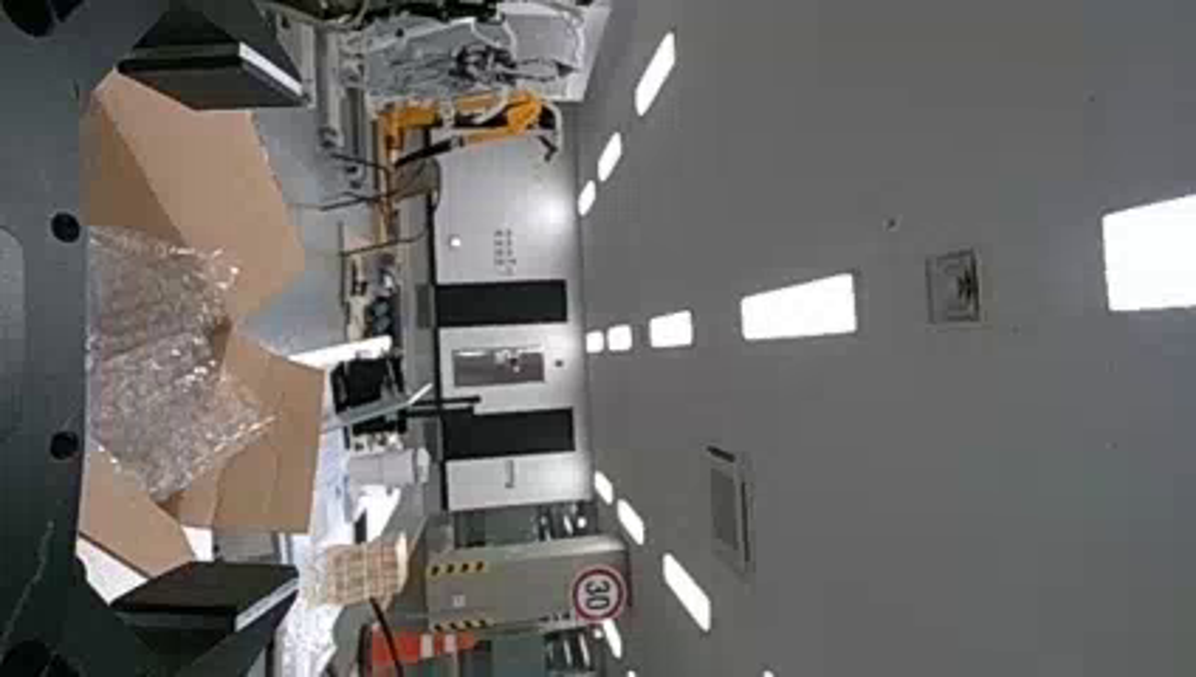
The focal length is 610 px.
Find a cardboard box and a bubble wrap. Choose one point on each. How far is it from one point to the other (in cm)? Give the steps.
Cardboard box: at (181, 184), depth ≈ 33.1 cm
Bubble wrap: at (176, 416), depth ≈ 34.2 cm
Offset in the image plane ≈ 12.9 cm
Depth offset = 34.2 - 33.1 = 1.1 cm
Straight-line distance = √(offset in the image plane² + depth offset²) = √(12.9² + 1.1²) = 12.9 cm
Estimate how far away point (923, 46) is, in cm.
226.8
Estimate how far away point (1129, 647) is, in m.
1.622
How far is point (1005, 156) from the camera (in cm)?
193.4
